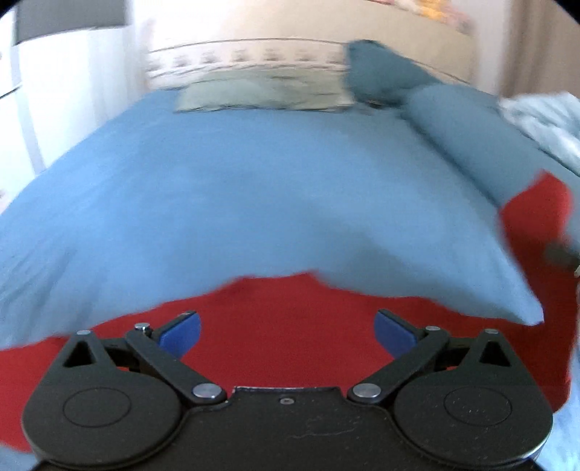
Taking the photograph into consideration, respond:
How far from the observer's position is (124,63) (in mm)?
1010

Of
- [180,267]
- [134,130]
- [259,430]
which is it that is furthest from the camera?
[134,130]

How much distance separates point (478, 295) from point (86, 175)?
795 millimetres

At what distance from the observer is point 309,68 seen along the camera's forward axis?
107.9cm

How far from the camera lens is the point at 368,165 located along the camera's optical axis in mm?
565

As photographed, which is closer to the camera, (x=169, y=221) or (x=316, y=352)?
(x=316, y=352)

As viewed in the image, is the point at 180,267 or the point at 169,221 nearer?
the point at 180,267

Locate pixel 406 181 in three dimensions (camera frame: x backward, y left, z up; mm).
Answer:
(-524, -251, 154)

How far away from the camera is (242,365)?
0.778 ft

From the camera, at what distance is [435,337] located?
3.42 inches

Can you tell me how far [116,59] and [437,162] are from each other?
156.6 centimetres

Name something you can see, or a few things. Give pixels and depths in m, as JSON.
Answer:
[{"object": "rolled blue duvet", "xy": [471, 126], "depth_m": 0.543}, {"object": "blue sheet", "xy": [253, 188], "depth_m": 0.464}, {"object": "flat red knitted cloth", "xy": [290, 319], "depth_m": 0.279}]

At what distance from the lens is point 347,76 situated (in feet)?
3.423

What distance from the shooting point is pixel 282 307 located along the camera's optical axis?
29.0 centimetres

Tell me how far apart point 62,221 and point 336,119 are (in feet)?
2.723

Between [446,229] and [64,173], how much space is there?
855 mm

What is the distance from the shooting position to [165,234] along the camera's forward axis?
367 mm

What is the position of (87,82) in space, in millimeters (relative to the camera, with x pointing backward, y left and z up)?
(-787, 924, 784)
